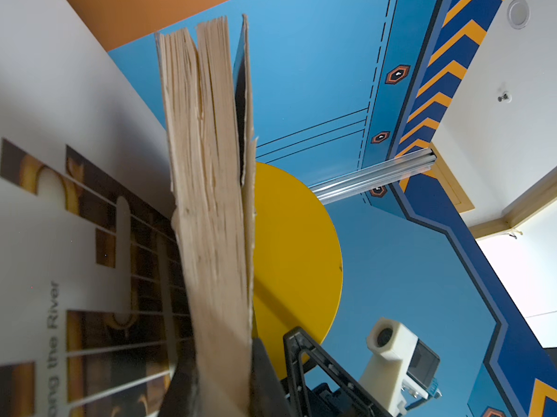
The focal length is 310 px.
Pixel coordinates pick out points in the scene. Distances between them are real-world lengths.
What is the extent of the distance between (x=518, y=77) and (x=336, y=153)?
1747 mm

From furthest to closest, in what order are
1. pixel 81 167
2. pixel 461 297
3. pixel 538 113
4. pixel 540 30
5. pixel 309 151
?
pixel 538 113, pixel 540 30, pixel 461 297, pixel 309 151, pixel 81 167

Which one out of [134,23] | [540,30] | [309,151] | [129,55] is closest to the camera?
[134,23]

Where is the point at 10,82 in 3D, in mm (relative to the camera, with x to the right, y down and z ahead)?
(-77, -34, 75)

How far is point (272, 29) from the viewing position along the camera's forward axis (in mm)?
435

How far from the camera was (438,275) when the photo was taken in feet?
2.72

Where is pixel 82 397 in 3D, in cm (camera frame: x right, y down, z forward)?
(-5.3, 4.8, 8.1)

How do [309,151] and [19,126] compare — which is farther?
[309,151]

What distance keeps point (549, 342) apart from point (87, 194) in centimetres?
319.6

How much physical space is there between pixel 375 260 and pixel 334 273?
0.59m

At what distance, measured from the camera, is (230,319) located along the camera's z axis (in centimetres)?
8.4

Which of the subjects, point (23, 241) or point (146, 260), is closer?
point (23, 241)

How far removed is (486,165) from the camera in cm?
245.9

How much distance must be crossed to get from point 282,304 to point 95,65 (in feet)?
0.75

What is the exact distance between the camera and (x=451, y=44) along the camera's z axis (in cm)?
58.8

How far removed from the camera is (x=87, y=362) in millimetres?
86

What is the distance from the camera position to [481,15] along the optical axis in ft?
1.81

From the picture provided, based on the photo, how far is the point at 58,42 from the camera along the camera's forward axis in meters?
0.10

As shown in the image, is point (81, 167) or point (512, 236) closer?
point (81, 167)

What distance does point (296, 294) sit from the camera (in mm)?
290

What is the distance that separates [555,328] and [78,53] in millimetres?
3082

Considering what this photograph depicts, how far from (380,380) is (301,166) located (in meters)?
0.56

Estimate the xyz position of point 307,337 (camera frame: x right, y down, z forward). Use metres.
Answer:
(0.017, 0.083, 0.233)
